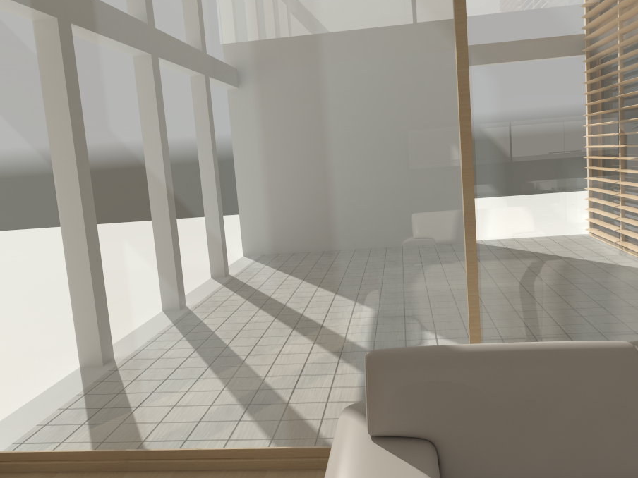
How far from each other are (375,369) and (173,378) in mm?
1390

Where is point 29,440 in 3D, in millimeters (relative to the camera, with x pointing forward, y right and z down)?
(3293, -1528, 1065)

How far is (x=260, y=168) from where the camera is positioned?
9.63ft

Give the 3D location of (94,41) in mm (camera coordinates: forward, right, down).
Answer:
(2950, -1058, -932)

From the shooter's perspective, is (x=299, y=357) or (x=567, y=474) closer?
(x=567, y=474)

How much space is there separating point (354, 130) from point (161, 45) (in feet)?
3.22

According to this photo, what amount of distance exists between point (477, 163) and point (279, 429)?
5.24ft

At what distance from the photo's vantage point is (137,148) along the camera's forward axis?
3.00 m

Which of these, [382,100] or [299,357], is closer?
[382,100]

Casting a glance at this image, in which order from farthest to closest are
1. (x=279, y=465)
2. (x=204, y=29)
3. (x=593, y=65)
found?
(x=279, y=465) → (x=204, y=29) → (x=593, y=65)

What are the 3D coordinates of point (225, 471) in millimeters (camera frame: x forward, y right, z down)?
(3135, -470, 1170)

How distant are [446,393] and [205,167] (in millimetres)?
1569

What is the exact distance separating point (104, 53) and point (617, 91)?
2308 millimetres

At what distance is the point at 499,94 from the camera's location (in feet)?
8.96

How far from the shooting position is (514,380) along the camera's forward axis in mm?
2042

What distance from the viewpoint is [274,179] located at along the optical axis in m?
2.93

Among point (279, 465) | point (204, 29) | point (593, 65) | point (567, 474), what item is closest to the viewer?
point (567, 474)

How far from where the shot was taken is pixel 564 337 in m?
2.84

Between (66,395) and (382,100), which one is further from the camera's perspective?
(66,395)

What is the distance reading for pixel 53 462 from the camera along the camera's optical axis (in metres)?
3.27

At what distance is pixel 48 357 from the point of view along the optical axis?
10.5ft

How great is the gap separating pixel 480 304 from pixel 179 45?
6.01 ft

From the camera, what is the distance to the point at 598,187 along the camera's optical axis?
2.73m
